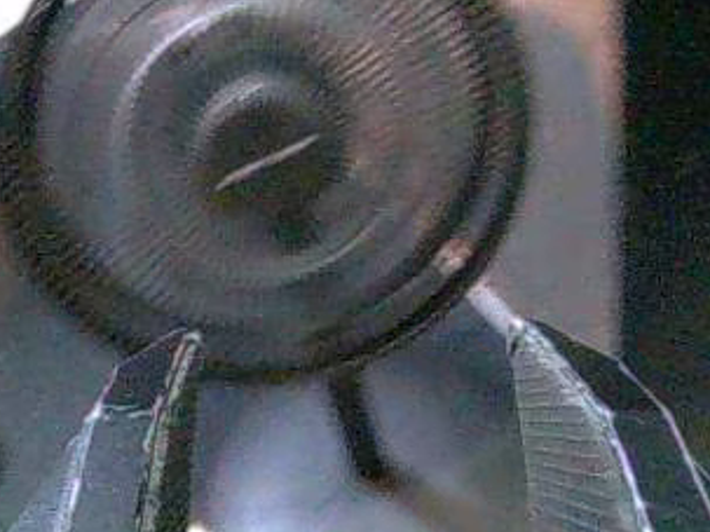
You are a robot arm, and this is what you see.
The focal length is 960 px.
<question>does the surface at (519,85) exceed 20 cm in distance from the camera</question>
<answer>yes</answer>
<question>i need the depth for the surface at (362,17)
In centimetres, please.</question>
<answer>roughly 56.3 cm</answer>
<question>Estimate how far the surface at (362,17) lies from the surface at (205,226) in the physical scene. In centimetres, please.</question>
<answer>roughly 16.1 cm</answer>
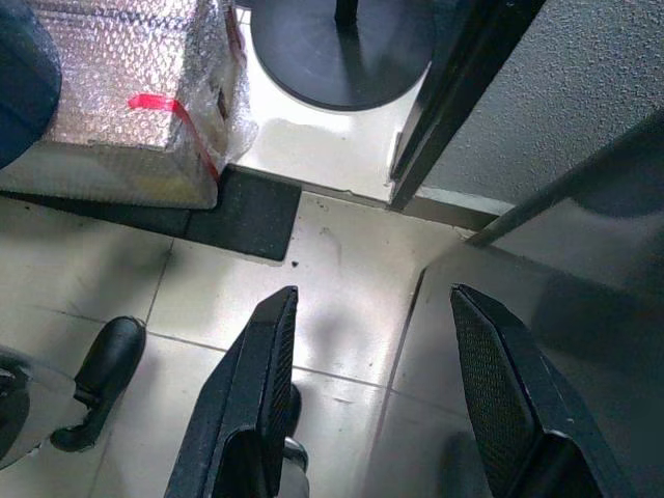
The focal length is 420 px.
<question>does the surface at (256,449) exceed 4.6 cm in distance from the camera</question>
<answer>yes</answer>
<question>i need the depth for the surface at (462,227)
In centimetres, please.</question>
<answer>roughly 69.0 cm</answer>
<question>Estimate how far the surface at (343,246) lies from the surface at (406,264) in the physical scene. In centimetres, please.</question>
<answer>roughly 11.3 cm</answer>
